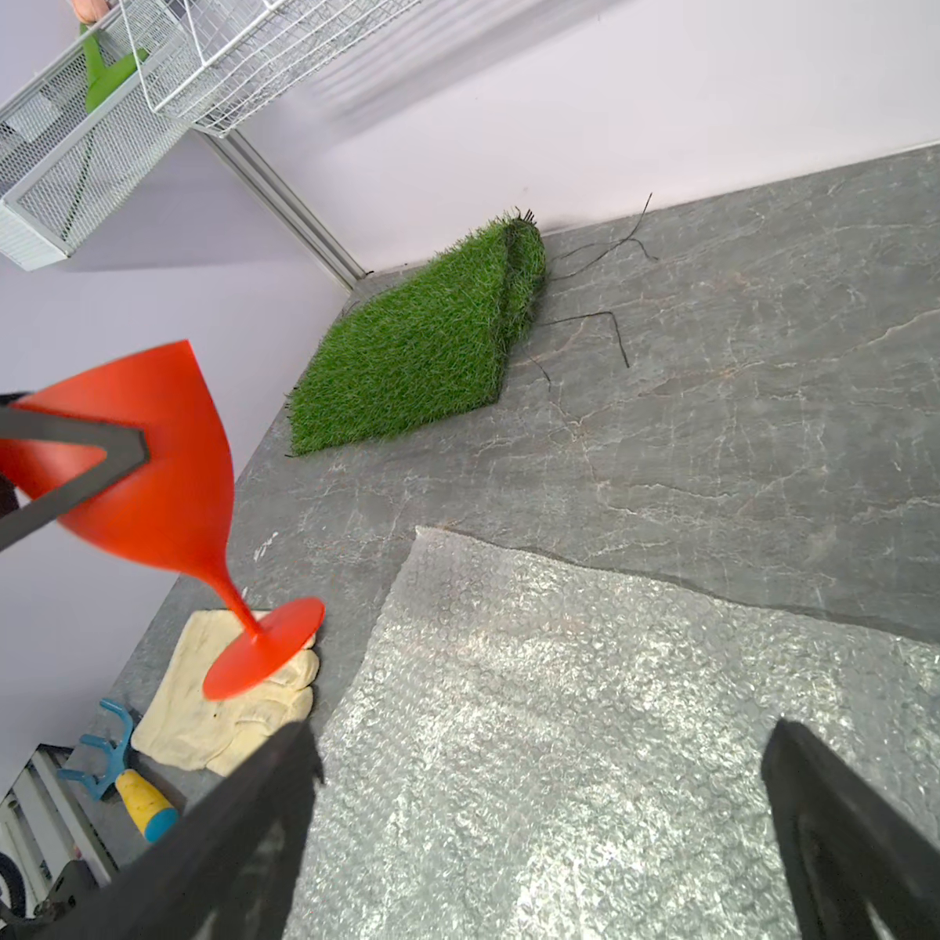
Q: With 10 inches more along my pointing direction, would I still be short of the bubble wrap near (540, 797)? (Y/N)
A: N.
